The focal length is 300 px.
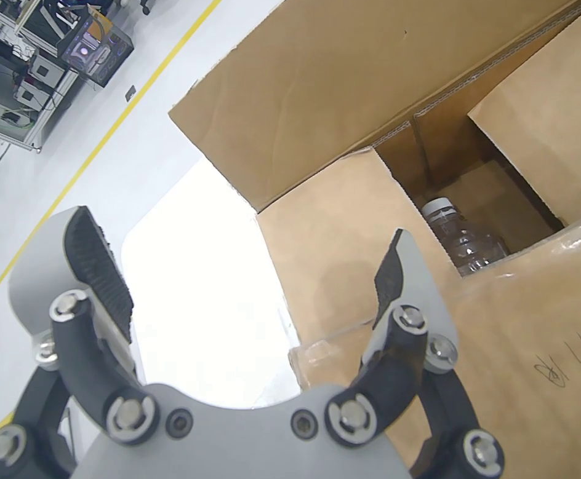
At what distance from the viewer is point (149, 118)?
1792 mm

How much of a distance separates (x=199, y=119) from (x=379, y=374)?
8.72 inches

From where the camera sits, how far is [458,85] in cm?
22.9

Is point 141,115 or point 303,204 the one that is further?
point 141,115

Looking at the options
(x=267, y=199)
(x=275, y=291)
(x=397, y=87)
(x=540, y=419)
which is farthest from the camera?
(x=275, y=291)

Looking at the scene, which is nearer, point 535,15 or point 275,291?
point 535,15

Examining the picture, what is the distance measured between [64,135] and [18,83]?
638 mm

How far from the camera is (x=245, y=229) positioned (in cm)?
48.9

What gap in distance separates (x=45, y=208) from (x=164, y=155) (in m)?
1.59

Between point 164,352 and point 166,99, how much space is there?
1.76 m

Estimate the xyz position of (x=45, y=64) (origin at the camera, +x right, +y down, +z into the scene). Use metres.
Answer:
(-2.226, -1.605, 2.203)

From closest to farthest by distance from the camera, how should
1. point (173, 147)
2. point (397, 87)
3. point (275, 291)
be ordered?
1. point (397, 87)
2. point (275, 291)
3. point (173, 147)

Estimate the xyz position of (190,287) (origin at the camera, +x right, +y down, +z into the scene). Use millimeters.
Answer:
(-180, 87, 519)

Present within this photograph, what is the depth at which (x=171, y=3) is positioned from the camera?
80.04 inches

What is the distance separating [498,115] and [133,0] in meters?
3.54

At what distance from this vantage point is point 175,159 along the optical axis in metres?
1.57

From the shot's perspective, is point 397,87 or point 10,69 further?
point 10,69

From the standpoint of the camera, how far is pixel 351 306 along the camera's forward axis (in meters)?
0.23

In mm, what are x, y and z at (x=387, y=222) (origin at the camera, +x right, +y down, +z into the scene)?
(70, -13, 226)

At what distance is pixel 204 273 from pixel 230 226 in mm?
97

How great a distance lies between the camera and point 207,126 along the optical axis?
0.23 meters

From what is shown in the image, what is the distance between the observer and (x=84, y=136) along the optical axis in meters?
2.21

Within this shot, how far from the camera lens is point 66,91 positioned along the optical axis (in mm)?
2393
